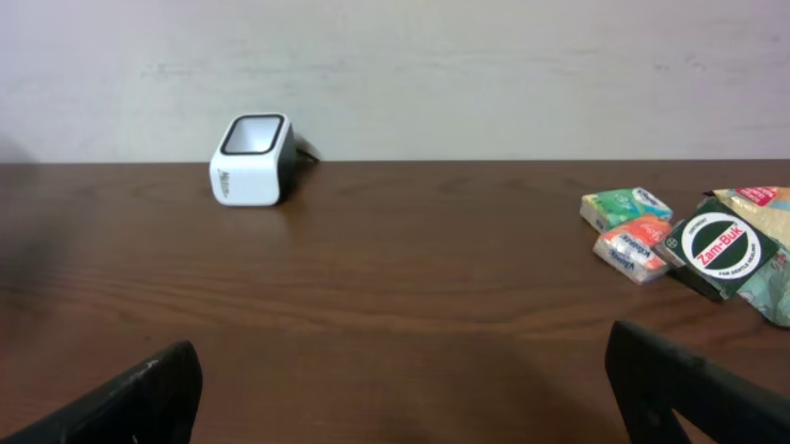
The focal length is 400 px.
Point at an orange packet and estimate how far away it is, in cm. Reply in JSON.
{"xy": [632, 247], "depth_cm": 36.2}
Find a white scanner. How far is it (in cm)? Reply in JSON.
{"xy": [253, 159], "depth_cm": 47.9}
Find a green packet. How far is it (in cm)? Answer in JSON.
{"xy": [627, 206], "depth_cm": 41.7}
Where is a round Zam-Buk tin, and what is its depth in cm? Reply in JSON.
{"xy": [719, 242], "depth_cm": 32.7}
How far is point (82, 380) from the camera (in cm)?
29.4
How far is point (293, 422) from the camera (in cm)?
25.8
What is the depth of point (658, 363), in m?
0.076
